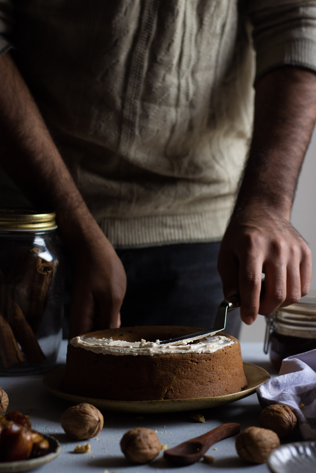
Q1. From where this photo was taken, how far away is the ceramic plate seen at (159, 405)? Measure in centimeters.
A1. 74.6 centimeters

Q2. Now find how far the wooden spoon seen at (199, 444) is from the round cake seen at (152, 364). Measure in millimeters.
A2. 118 millimeters

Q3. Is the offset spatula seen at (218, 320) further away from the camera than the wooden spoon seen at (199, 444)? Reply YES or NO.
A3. YES

